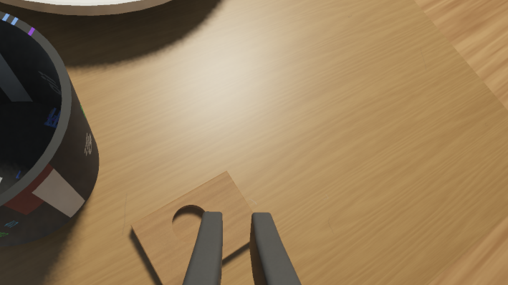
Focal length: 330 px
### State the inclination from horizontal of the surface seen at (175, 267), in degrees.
0

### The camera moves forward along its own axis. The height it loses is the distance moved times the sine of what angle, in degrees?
64

